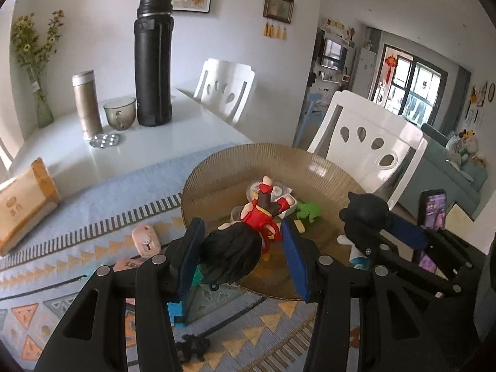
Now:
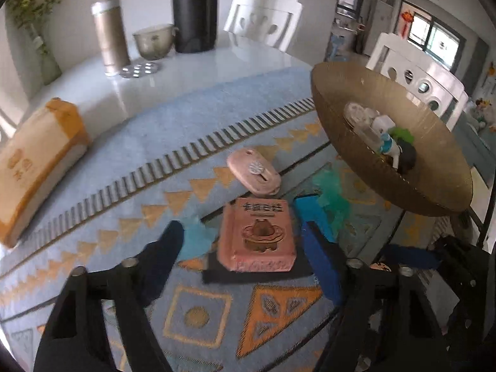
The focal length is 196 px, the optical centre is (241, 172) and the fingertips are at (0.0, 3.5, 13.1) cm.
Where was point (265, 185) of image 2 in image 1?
[148, 252]
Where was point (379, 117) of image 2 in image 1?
[281, 195]
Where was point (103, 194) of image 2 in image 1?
[62, 238]
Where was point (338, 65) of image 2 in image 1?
[242, 147]
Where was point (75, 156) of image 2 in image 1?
[50, 208]
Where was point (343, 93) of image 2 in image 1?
[251, 173]
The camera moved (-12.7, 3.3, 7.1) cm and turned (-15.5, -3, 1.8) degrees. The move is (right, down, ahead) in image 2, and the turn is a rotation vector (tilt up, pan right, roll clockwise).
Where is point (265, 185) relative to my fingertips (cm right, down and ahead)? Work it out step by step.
In image 1: (148, 252)
Lens distortion: too large to triangulate
Depth ≈ 17.3 cm
Right of the camera = (x − centre x) × depth ÷ focal length = (265 − 241) × 17.3 ÷ 196 = 2.1 cm
Down from the camera = (y − centre y) × depth ÷ focal length = (185 − 172) × 17.3 ÷ 196 = 1.1 cm
Offset = (right, down, depth) − fingertips = (2.1, 1.1, 17.3) − (0.0, 3.5, 13.1) = (2.1, -2.4, 4.2) cm
Between the fingers? no
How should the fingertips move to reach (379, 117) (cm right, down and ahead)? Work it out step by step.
In image 1: (281, 195)
Lens distortion: too large to triangulate
Depth ≈ 23.0 cm
Right of the camera ≈ 20.7 cm
Down from the camera ≈ -8.2 cm
Offset = (right, down, depth) − fingertips = (20.7, -8.2, 23.0) − (0.0, 3.5, 13.1) = (20.7, -11.7, 9.9) cm
Between the fingers? no
